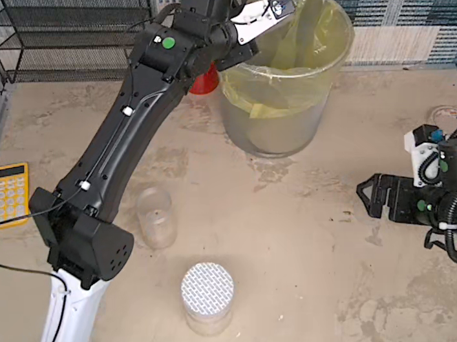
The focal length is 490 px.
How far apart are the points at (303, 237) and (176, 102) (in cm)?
49.4
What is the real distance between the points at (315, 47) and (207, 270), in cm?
51.1
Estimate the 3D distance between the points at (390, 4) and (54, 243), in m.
0.918
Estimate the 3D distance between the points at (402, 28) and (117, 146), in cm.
89.6
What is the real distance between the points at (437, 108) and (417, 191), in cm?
48.6
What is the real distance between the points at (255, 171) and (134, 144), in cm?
53.1
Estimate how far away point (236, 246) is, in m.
0.940
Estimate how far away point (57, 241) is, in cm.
57.2
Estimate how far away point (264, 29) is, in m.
0.720
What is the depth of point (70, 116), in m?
1.153
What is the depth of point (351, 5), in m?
1.140
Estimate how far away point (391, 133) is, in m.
1.120
